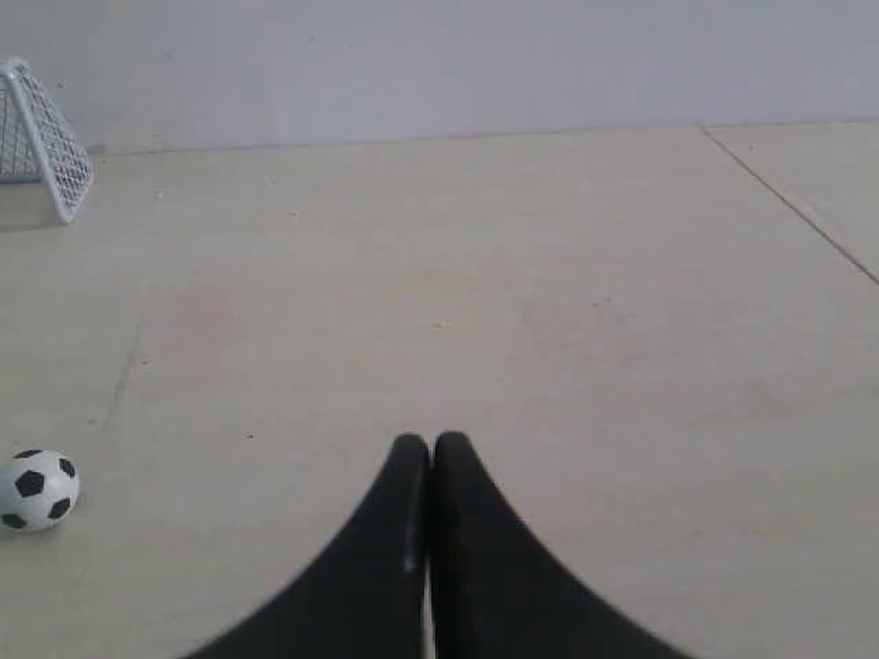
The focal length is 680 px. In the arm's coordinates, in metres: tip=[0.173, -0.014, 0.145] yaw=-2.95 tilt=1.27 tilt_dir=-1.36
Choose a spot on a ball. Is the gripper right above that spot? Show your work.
Ball: at (37, 490)
Where the gripper would land: below the image
Error right in the image ≈ -0.177 m
Error up in the image ≈ 0.110 m
Image right, in the arm's axes = (cos(yaw), sin(yaw)) = (cos(-2.95), sin(-2.95)) = (-0.982, -0.190)
Image up, in the arm's axes = (-sin(yaw), cos(yaw)) = (0.190, -0.982)
Move = error right * image right + error up * image up = -0.177 * (-0.982, -0.190) + 0.110 * (0.190, -0.982) = (0.195, -0.074) m
Goal = tip + move = (0.173, -0.014) + (0.195, -0.074) = (0.368, -0.088) m
Length of the move = sqrt(0.195^2 + (-0.074)^2) = 0.209 m
Lined up (within 0.02 m)? 0.209 >= 0.02, so no
